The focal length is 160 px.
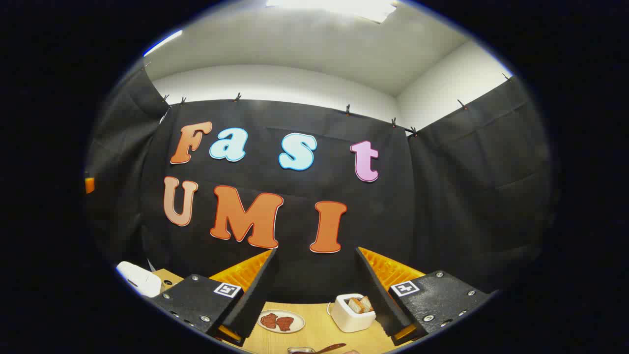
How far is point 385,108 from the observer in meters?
2.155

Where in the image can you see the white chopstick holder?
(351,312)

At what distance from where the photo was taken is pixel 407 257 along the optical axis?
0.760 metres

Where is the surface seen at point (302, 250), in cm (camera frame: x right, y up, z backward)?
(-6.3, -40.1, -71.6)

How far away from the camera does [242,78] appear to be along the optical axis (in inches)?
52.37

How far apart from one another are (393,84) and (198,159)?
2.977 metres

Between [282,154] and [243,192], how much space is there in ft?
0.992

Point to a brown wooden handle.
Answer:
[330,348]

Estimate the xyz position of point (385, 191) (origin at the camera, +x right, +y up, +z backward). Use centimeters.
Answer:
(42.6, -7.9, -88.7)

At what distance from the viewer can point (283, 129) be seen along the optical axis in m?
0.864

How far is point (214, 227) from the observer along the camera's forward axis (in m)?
0.637

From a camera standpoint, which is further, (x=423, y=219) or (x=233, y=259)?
(x=423, y=219)

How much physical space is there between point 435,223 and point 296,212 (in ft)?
2.662

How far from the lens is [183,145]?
72.3 centimetres

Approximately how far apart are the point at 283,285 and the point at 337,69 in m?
2.932

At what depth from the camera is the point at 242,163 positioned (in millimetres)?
755

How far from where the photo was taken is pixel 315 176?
0.824m

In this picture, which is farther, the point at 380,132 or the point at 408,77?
the point at 408,77

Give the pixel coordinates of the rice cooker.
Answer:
[139, 279]

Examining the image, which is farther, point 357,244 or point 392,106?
point 392,106
